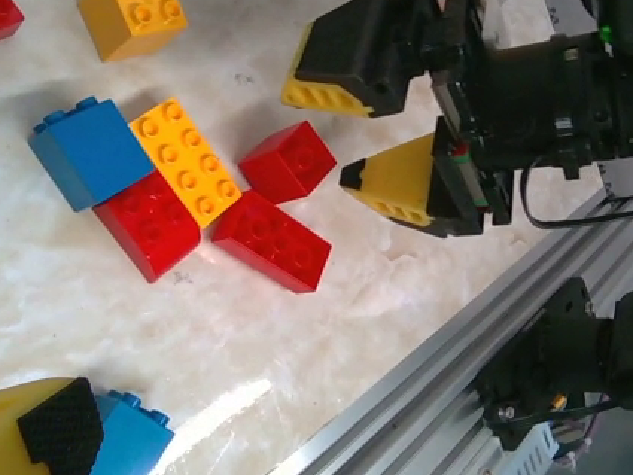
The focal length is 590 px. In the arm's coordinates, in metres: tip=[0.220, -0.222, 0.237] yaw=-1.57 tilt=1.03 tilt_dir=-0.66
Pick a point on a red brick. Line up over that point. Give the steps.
Red brick: at (288, 160)
Spot straight below the gripper: (4, 381)
Gap right in the image ≈ 0.107 m
Gap up in the image ≈ 0.116 m
Image right, in the arm's axes = (cos(yaw), sin(yaw)) = (cos(-1.57), sin(-1.57)) = (0.001, -1.000)
Image up, in the arm's axes = (-sin(yaw), cos(yaw)) = (1.000, 0.001)
Move = gap right × image right + gap up × image up = 0.107 × (0.001, -1.000) + 0.116 × (1.000, 0.001) = (0.116, -0.107) m
Target = tip + move = (0.220, -0.222) + (0.116, -0.107) = (0.336, -0.329) m
Length of the move = √(0.116² + (-0.107)²) = 0.158 m
Lined up before the move (within 0.02 m)? 0.158 ≥ 0.02, so no
